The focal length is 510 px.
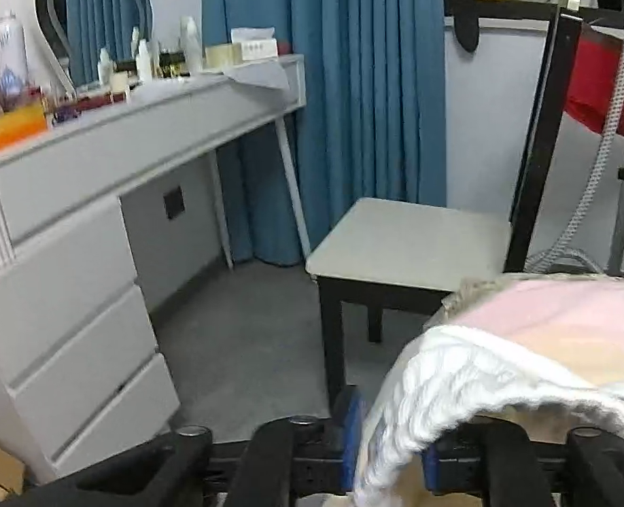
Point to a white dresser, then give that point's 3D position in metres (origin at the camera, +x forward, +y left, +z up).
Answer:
(67, 238), at (0.864, 0.455, 0.031)

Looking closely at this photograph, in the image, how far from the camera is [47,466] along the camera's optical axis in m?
0.849

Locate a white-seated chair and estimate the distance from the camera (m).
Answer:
[414,245], 1.137 m

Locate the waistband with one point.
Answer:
(421, 408)

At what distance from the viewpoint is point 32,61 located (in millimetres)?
1182

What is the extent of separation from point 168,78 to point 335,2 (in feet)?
2.094

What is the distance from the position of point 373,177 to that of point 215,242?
72.8 centimetres

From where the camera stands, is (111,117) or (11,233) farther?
(111,117)

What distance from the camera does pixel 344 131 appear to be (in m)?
1.786

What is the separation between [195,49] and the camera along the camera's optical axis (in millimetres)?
1510

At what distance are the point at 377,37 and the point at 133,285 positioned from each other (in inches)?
44.17

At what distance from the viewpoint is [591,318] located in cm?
37.8

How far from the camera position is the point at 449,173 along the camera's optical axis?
1.779 metres

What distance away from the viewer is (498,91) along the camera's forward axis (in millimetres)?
1584

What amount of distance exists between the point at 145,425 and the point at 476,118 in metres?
1.404

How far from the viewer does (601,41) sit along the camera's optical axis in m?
0.988

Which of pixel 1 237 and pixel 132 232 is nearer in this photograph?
pixel 1 237

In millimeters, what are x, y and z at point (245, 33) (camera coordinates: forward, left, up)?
(1638, 249, 755)

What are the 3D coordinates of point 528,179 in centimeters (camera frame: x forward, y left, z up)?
(83.1, -37.6, 13.5)

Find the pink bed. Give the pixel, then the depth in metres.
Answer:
(584,320), 0.378 metres
